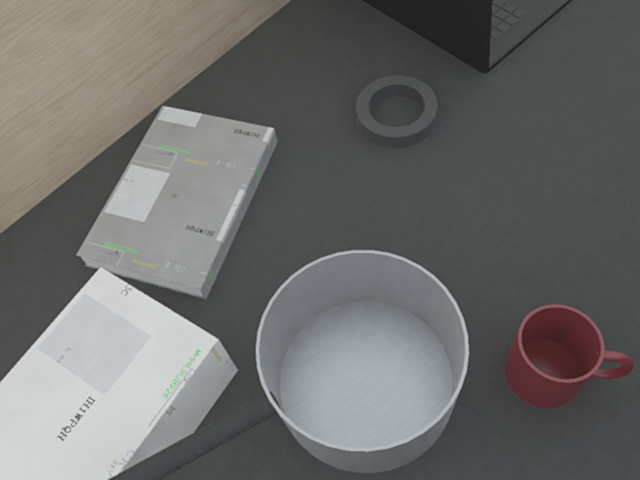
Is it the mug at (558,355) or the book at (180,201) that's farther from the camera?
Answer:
The book
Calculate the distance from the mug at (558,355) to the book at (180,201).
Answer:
484 millimeters
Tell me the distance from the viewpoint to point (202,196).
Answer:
818 millimeters
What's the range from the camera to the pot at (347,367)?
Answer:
712 millimeters
